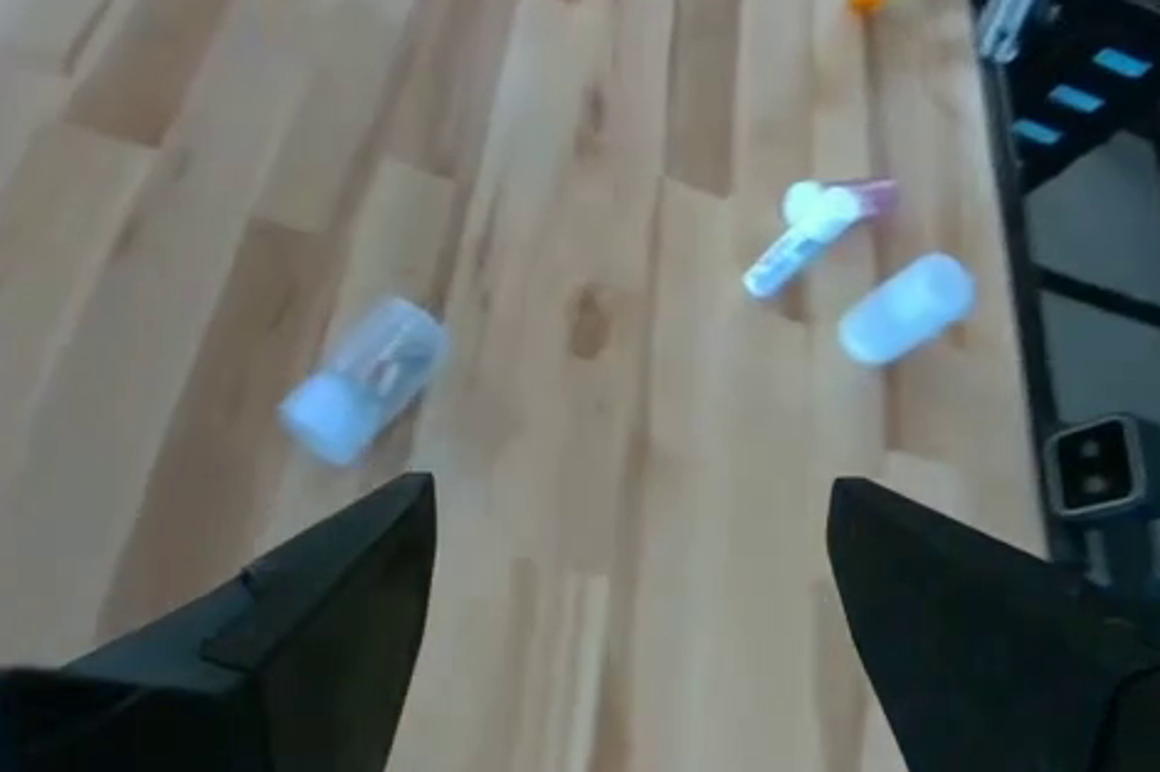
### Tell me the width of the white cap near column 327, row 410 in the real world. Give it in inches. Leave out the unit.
1.3

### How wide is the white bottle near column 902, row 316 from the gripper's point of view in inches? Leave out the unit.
1.3

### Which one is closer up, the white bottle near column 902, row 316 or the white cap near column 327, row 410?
white cap

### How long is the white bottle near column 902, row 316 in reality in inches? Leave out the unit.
2.7

